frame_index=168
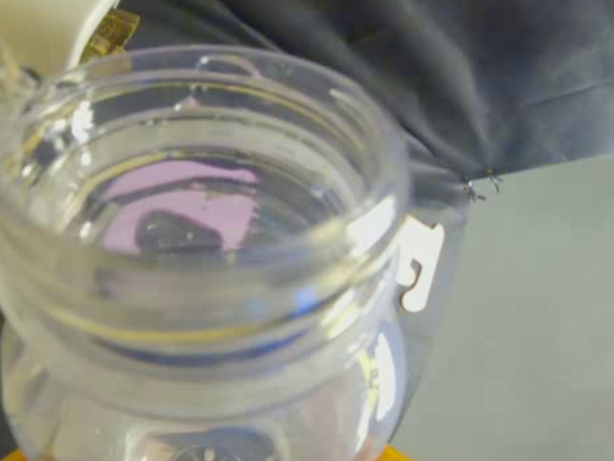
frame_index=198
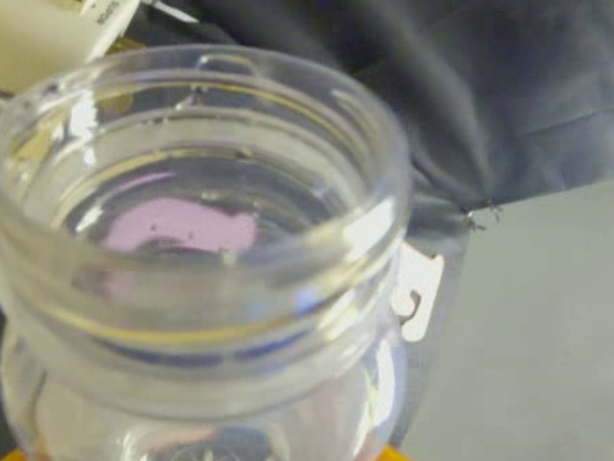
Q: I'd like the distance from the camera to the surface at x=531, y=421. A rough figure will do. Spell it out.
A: Forty-five inches
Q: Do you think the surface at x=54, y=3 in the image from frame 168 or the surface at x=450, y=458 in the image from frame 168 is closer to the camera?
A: The surface at x=54, y=3 in the image from frame 168
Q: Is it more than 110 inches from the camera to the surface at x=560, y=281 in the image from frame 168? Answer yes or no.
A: No
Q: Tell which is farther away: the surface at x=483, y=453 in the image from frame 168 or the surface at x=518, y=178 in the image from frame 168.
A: The surface at x=518, y=178 in the image from frame 168
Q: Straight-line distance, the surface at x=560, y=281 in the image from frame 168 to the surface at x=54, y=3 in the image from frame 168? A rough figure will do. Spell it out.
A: Fifty-eight inches
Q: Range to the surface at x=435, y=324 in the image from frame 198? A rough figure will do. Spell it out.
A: Fifty inches
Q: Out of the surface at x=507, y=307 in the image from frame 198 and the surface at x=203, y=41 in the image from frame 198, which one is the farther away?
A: The surface at x=507, y=307 in the image from frame 198
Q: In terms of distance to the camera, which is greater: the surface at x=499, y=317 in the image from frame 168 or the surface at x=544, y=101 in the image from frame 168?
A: The surface at x=499, y=317 in the image from frame 168
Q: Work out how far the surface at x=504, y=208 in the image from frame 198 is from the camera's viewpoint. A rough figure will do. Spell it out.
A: Fifty-five inches
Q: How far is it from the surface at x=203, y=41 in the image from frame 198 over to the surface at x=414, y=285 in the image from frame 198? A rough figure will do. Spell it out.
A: Thirty-five inches
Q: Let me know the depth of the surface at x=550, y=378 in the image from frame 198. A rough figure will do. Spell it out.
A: Forty-seven inches
